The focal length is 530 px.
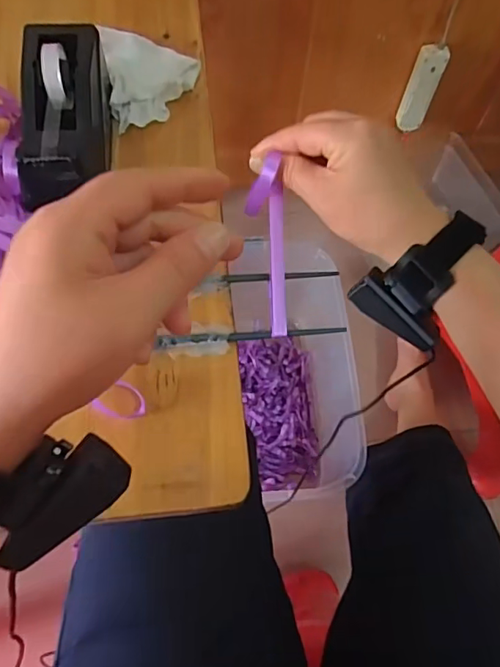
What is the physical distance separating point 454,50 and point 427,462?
0.88 meters

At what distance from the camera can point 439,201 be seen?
51.84 inches

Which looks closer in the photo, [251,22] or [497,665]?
[497,665]

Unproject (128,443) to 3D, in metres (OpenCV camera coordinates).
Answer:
(-0.080, 0.073, 0.349)

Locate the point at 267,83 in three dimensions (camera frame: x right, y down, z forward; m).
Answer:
(0.035, -0.500, 1.058)

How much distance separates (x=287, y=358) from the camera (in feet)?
3.70

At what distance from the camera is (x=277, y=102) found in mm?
1095

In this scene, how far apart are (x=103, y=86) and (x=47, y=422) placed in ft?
1.15

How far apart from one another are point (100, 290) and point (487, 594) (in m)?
0.59

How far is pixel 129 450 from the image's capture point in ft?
1.14

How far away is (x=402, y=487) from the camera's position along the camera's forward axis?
0.75m

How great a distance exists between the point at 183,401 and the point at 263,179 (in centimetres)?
16.5

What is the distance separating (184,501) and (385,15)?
1039 millimetres

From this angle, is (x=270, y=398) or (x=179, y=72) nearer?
(x=179, y=72)

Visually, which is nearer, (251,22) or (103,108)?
(103,108)

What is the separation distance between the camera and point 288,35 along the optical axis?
1.01 metres

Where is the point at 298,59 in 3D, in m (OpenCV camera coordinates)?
(0.097, -0.544, 1.047)

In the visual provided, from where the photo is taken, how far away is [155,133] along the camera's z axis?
0.46m

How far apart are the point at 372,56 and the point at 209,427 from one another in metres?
1.00

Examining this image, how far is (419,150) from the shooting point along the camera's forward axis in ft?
4.33

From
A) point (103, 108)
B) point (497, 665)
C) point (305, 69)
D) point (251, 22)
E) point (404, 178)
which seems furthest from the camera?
point (305, 69)

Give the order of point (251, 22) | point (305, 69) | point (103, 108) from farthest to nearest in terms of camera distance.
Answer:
point (305, 69)
point (251, 22)
point (103, 108)

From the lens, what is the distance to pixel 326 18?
1006mm
